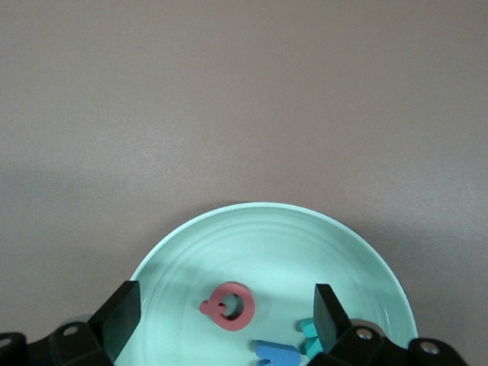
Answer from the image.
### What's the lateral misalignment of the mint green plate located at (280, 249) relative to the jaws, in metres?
right: 0.035

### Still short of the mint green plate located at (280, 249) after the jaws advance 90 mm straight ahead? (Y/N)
N

